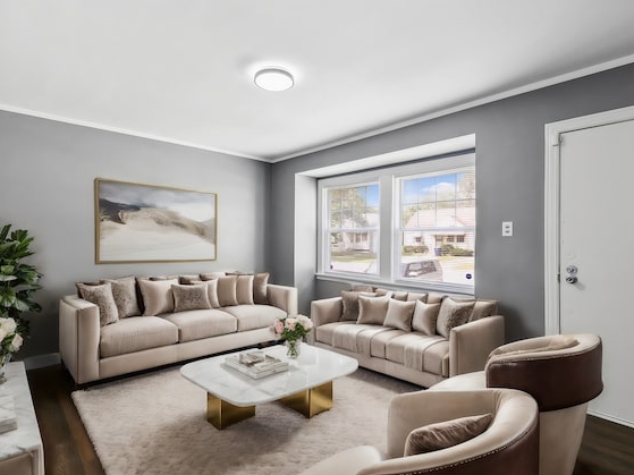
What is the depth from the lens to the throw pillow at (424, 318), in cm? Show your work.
Edges: (433, 303), (428, 335)
True size parallel to the image plane: about 30.8 cm
Size in the image = sqrt((433 - 428)^2 + (335 - 303)^2) = 32 px
Focal length: about 380 px
Distance = focal length * true size / size in the image = 380 * 30.8 / 32 = 365.8 cm
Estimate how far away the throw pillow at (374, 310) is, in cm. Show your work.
Edges: (358, 297), (391, 297)
True size parallel to the image plane: about 34.4 cm
Size in the image = 391 - 358 = 33 px
Distance = focal length * true size / size in the image = 380 * 34.4 / 33 = 396.1 cm
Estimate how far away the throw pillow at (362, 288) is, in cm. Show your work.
Edges: (352, 287), (374, 289)
True size parallel to the image plane: about 27.3 cm
Size in the image = sqrt((374 - 352)^2 + (289 - 287)^2) = 22 px
Distance = focal length * true size / size in the image = 380 * 27.3 / 22 = 471.5 cm
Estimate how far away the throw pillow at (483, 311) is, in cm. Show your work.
Edges: (471, 313), (497, 307)
True size parallel to the image plane: about 23.2 cm
Size in the image = sqrt((497 - 471)^2 + (313 - 307)^2) = 27 px
Distance = focal length * true size / size in the image = 380 * 23.2 / 27 = 326.5 cm
